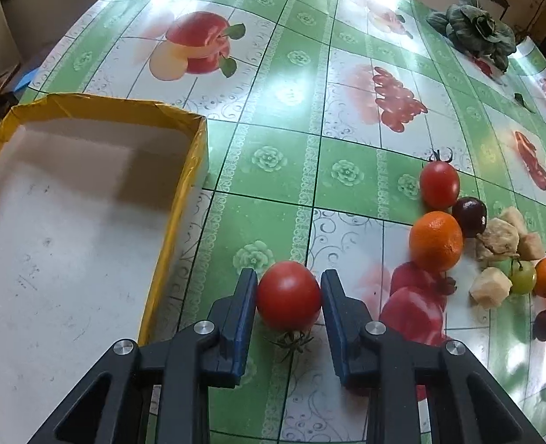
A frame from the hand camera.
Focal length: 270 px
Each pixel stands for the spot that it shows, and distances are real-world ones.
need distance the spot at pixel (411, 355) to the spot at pixel (293, 426)
Round it. Answer: Around 9 cm.
Estimate the distance from the camera to the spot at pixel (397, 421). Round it. Answer: The spot at pixel (397, 421) sits about 4 cm away.
whether the spot at pixel (79, 111) is farther from the viewer than the spot at pixel (345, 93)
(yes/no) Answer: No
Which one is less deep in the scene, the spot at pixel (236, 275) or the spot at pixel (411, 355)? Answer: Closer: the spot at pixel (411, 355)
